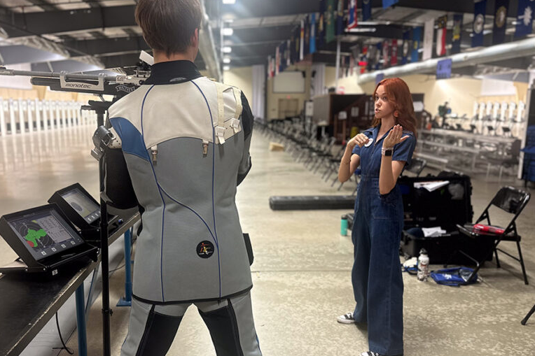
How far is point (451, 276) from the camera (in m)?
3.885
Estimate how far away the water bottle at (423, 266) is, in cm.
389.3
